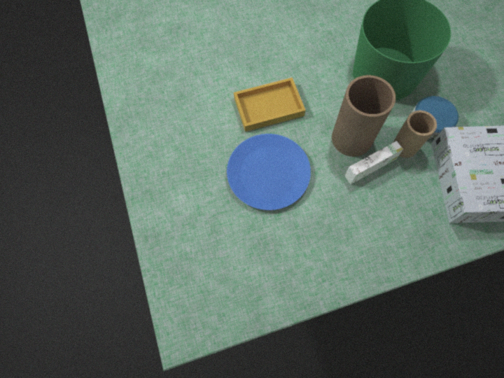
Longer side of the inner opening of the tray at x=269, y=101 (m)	0.117 meters
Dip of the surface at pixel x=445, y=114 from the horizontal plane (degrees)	0 degrees
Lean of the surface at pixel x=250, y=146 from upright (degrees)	70 degrees
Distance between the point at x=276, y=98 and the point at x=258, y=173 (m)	0.177 meters
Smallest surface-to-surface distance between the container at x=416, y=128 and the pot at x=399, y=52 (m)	0.075 meters
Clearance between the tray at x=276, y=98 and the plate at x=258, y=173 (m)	0.021 meters
